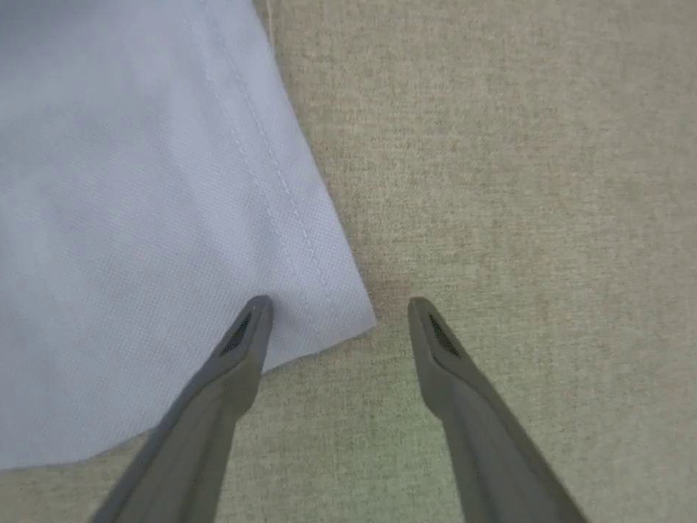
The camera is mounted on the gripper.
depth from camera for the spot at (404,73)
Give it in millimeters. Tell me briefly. The spot at (404,73) is at a depth of 115 mm.
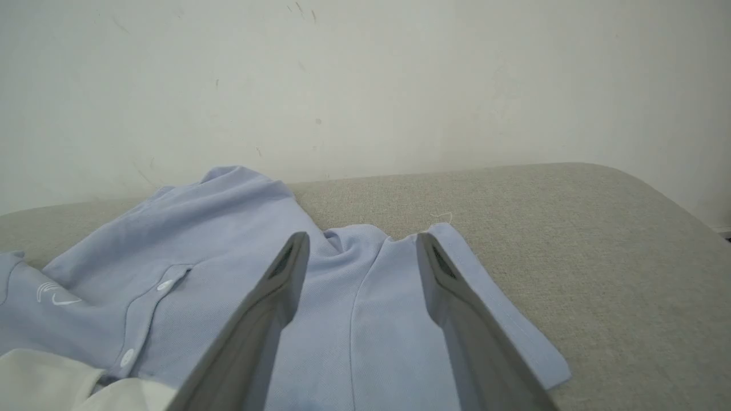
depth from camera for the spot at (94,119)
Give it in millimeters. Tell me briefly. The spot at (94,119) is at a depth of 504 mm.
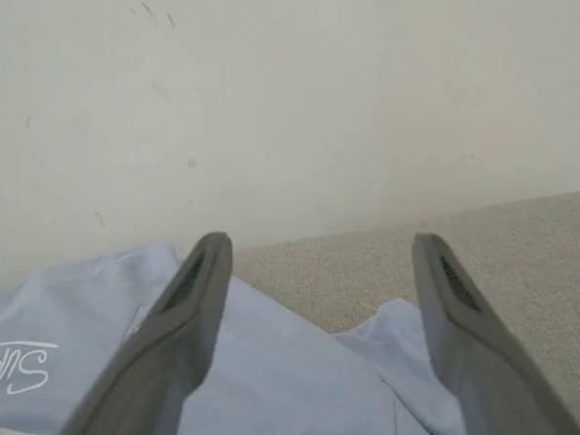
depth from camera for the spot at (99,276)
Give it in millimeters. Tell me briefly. The spot at (99,276) is at a depth of 379 mm.
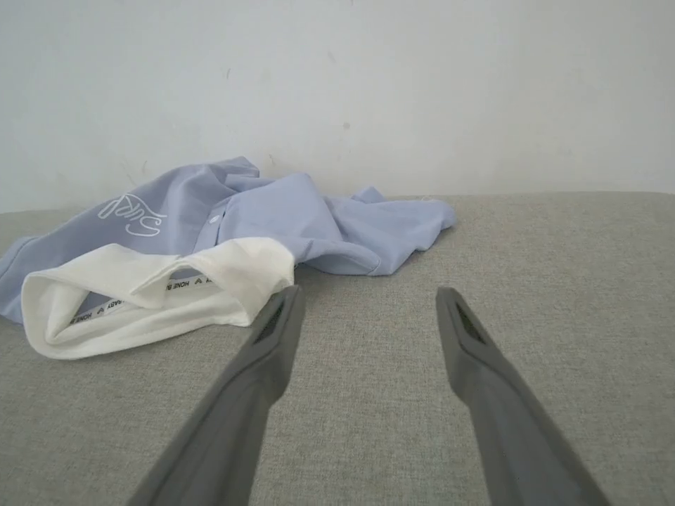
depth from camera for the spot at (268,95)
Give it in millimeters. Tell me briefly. The spot at (268,95) is at a depth of 494 mm.
